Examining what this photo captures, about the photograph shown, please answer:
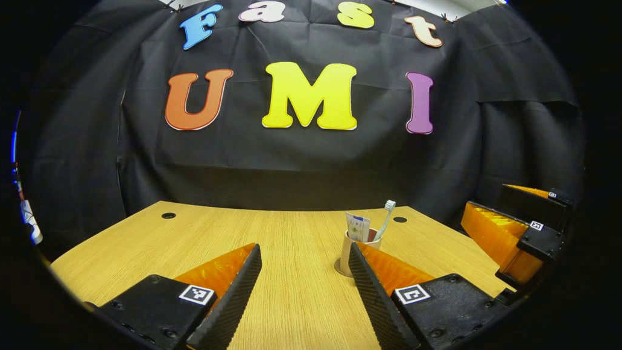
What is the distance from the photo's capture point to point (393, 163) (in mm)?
621

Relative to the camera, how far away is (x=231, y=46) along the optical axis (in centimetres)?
51.3

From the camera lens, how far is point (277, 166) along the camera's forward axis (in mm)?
583

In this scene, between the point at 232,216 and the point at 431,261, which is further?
the point at 232,216

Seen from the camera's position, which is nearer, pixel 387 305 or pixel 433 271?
pixel 387 305

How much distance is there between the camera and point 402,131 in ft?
1.991

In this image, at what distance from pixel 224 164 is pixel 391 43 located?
777mm

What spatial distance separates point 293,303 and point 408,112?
699 mm

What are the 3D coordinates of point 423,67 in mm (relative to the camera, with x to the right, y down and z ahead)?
(436, -460, 536)

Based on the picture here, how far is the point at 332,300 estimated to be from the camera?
0.242m

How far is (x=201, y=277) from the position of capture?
0.087 metres

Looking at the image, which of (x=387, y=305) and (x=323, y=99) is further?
(x=323, y=99)

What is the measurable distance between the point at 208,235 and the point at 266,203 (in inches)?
9.17

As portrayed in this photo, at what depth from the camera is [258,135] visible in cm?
56.9

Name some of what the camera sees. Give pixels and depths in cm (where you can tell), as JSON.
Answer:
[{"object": "round coaster", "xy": [340, 267], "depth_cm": 32.5}, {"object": "wood-grain desktop", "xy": [297, 237], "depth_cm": 46.3}, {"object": "toothbrush", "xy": [390, 208]}]

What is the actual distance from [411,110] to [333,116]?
0.299 metres

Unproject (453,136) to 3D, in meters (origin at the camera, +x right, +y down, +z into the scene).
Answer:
(0.568, -0.169, 0.597)

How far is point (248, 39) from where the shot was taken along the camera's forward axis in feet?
1.672
